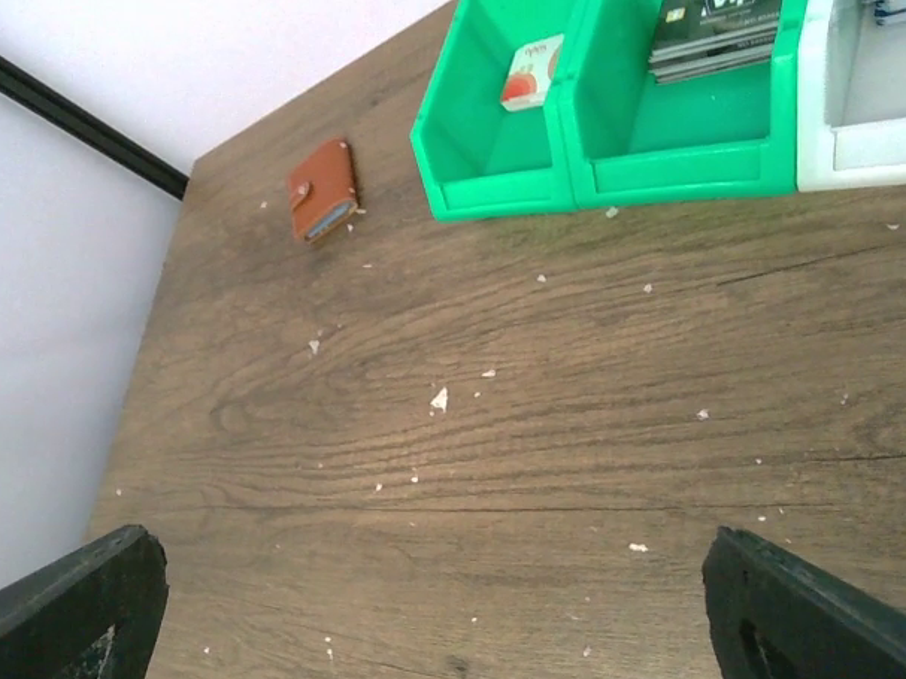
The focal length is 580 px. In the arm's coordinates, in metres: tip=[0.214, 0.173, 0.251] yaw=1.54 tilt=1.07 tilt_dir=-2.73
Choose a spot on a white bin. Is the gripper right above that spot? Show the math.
White bin: at (851, 94)
Where the gripper would land: (755, 626)
Gap right in the image ≈ 0.109 m
Gap up in the image ≈ 0.259 m
Image right, in the arm's axes = (cos(yaw), sin(yaw)) = (cos(1.54), sin(1.54)) = (0.031, 1.000)
Image up, in the arm's axes = (-sin(yaw), cos(yaw)) = (-1.000, 0.031)
Move = gap right × image right + gap up × image up = 0.109 × (0.031, 1.000) + 0.259 × (-1.000, 0.031) = (-0.256, 0.117) m
Target = tip + move = (0.214, 0.173) + (-0.256, 0.117) = (-0.042, 0.290) m
Distance to move = √((-0.256)² + 0.117²) = 0.281 m
Lined up (within 0.02 m)? 0.281 ≥ 0.02, so no
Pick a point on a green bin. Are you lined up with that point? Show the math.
Green bin: at (490, 160)
Where the gripper would land: (755, 626)
Gap right in the image ≈ -0.115 m
Gap up in the image ≈ 0.346 m
Image right, in the arm's axes = (cos(yaw), sin(yaw)) = (cos(1.54), sin(1.54)) = (0.031, 1.000)
Image up, in the arm's axes = (-sin(yaw), cos(yaw)) = (-1.000, 0.031)
Move = gap right × image right + gap up × image up = -0.115 × (0.031, 1.000) + 0.346 × (-1.000, 0.031) = (-0.350, -0.104) m
Target = tip + move = (0.214, 0.173) + (-0.350, -0.104) = (-0.136, 0.069) m
Distance to move = √((-0.350)² + (-0.104)²) = 0.365 m
Lined up (within 0.02 m)? 0.365 ≥ 0.02, so no
